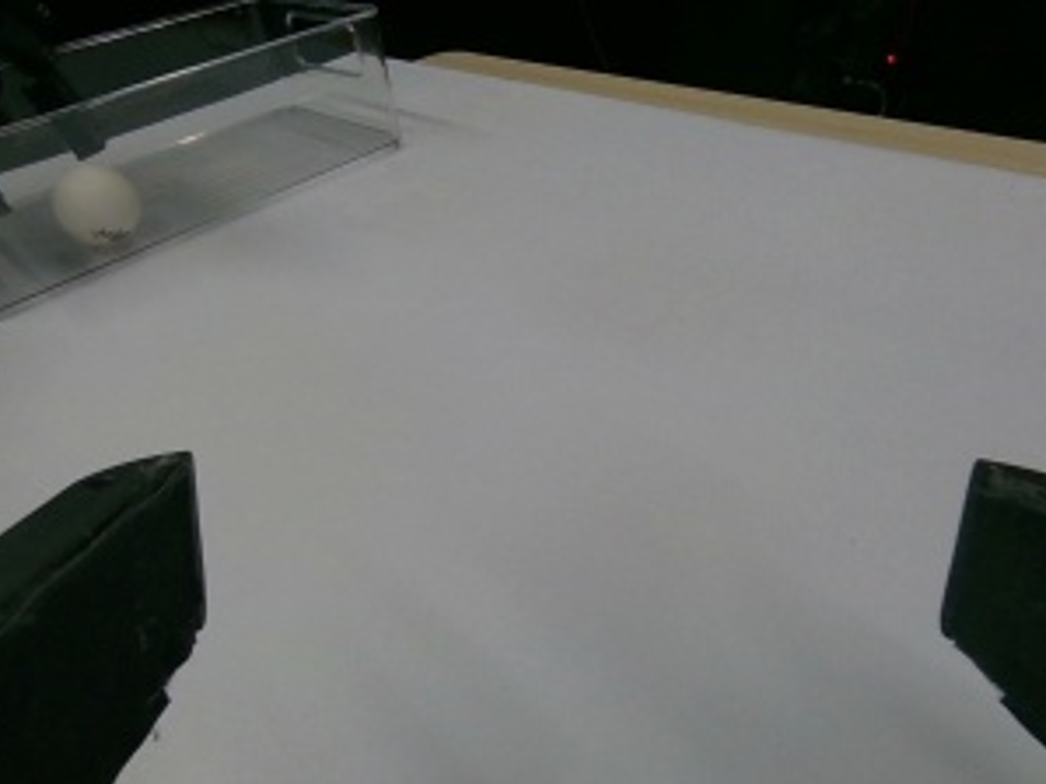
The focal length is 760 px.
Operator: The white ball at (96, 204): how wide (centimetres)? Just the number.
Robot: 4.0
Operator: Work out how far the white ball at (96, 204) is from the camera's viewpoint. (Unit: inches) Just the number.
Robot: 14.6
